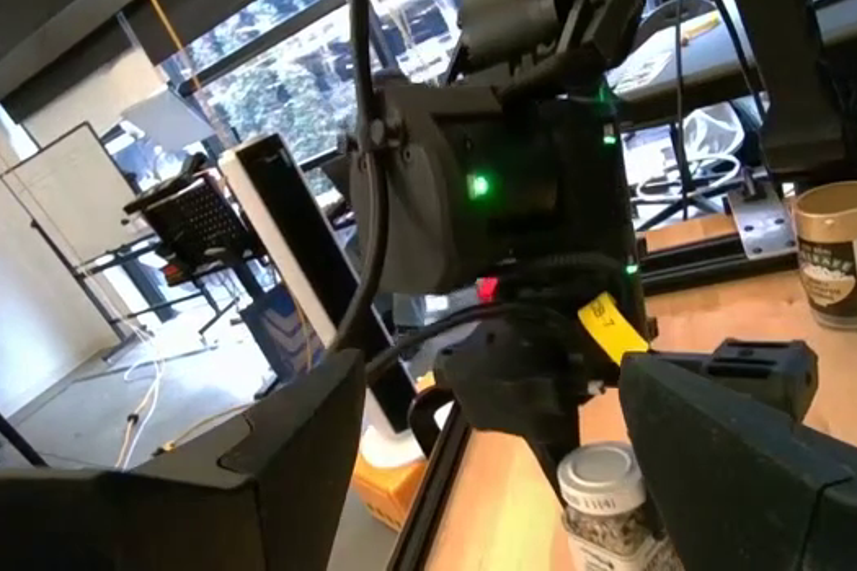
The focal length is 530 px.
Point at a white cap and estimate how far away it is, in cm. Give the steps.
Pixel: (599, 473)
Edges: (591, 444), (609, 515)
Size in pixels = sqrt((609 - 591)^2 + (515 - 444)^2) = 73 px
Real size: about 3.8 cm
Distance from the camera = focal length * real size / size in pixels = 530 * 3.8 / 73 = 27.6 cm
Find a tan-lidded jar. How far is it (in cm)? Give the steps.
Pixel: (839, 211)
Edges: (838, 184), (852, 328)
Size in pixels = sqrt((852 - 838)^2 + (328 - 184)^2) = 145 px
Real size: about 11.8 cm
Distance from the camera = focal length * real size / size in pixels = 530 * 11.8 / 145 = 43.1 cm
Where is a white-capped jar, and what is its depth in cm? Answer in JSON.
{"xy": [614, 545], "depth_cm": 26.3}
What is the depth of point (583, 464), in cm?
28.1
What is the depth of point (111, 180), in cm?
347.8
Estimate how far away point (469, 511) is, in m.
0.436
